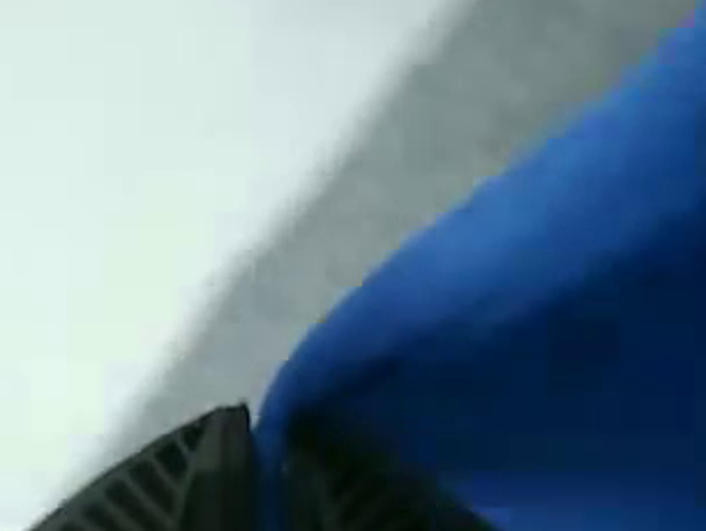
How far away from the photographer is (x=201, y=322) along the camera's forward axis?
324 mm

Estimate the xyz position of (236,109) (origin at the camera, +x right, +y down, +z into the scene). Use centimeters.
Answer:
(-3.7, -4.9, 32.7)

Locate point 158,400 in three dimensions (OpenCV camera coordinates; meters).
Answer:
(-0.063, 0.043, 0.332)

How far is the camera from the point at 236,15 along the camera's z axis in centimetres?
32.7

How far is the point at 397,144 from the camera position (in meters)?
0.284

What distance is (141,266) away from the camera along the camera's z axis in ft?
1.120

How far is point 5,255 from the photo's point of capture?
1.187 feet

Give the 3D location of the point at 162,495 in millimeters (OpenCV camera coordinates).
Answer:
(-20, 25, 111)

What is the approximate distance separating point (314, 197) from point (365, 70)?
39 millimetres

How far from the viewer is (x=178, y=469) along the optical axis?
0.118m

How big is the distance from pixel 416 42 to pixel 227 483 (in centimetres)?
19.1

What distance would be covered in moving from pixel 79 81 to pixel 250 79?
0.213 ft

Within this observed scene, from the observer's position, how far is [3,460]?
1.189 ft

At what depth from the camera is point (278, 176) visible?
312 millimetres

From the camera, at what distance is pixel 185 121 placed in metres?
0.335
